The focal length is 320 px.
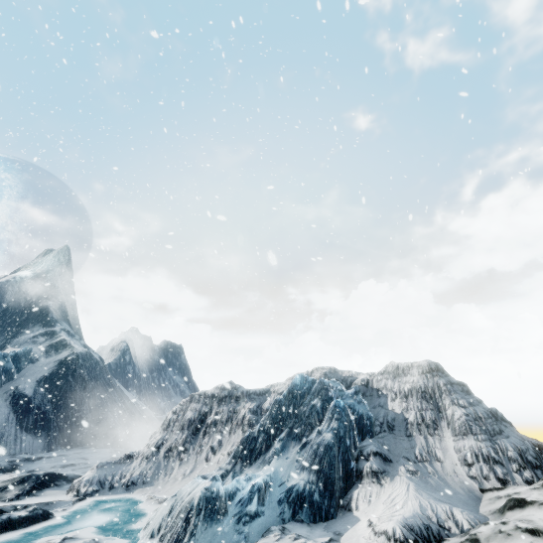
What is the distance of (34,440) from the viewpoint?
97.5ft

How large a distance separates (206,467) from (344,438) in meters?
7.83

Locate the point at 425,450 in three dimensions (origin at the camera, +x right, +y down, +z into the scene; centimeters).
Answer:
(626, 726, 1250)

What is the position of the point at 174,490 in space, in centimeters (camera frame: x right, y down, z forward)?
(-452, 1038, 1509)

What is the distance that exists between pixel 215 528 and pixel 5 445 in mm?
28478

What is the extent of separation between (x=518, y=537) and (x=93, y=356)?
4477 centimetres

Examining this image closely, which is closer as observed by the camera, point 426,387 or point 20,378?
point 426,387

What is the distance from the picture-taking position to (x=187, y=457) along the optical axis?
17332 mm

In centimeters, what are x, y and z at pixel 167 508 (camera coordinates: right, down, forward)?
(-339, 785, 1057)

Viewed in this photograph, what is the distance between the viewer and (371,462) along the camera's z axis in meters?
11.9

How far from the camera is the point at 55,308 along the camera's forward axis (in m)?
51.6

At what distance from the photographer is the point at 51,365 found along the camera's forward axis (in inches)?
1503

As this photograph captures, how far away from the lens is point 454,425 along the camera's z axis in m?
12.9

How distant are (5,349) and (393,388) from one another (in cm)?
4620

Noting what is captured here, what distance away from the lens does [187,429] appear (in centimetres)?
1881

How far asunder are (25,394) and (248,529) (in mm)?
33864

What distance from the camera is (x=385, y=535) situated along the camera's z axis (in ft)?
27.3

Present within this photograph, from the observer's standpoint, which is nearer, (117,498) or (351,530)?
(351,530)

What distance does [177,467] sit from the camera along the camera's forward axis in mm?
16926

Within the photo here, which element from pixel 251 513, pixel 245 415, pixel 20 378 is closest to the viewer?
pixel 251 513

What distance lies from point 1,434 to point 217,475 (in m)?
28.7

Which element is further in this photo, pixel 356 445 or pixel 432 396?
pixel 432 396

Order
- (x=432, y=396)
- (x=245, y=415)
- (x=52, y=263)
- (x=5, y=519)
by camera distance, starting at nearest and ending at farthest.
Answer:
(x=5, y=519)
(x=432, y=396)
(x=245, y=415)
(x=52, y=263)
